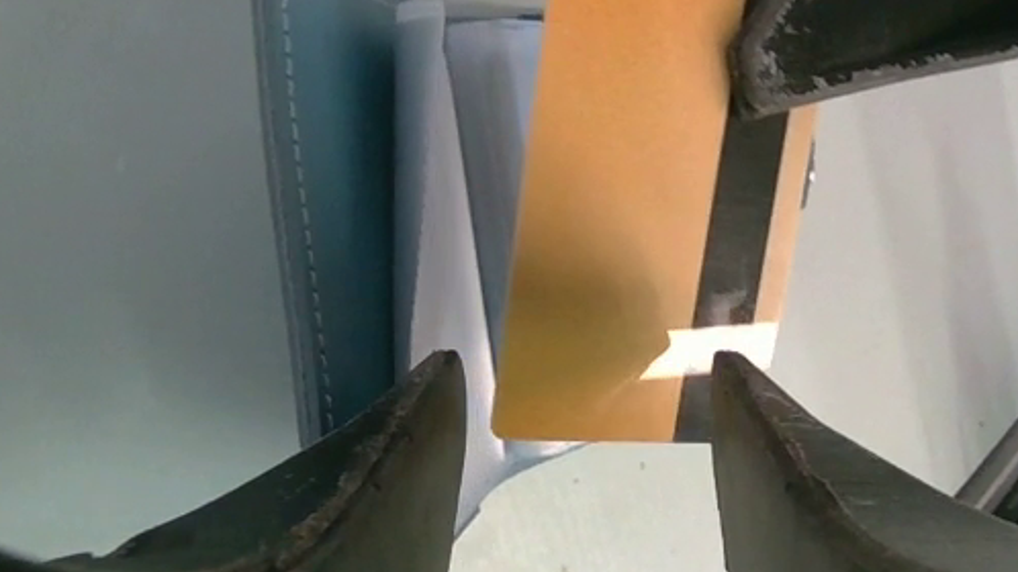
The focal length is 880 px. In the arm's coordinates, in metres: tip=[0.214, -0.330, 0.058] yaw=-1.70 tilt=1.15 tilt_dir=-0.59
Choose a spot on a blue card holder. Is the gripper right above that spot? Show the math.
Blue card holder: pixel (321, 9)
Spot straight below the gripper: (560, 372)
Error right in the picture ≈ -0.024 m
Error up in the picture ≈ 0.071 m
Picture right, in the arm's axes = (cos(yaw), sin(yaw)) = (cos(-1.70), sin(-1.70)) = (-0.129, -0.992)
Picture up, in the arm's axes = (-sin(yaw), cos(yaw)) = (0.992, -0.129)
Move = error right × picture right + error up × picture up = -0.024 × (-0.129, -0.992) + 0.071 × (0.992, -0.129) = (0.074, 0.015) m
Goal = tip + move = (0.214, -0.330) + (0.074, 0.015) = (0.288, -0.315) m
Distance to move = √(0.074² + 0.015²) = 0.076 m
Lined up (within 0.02 m)? 0.076 ≥ 0.02, so no
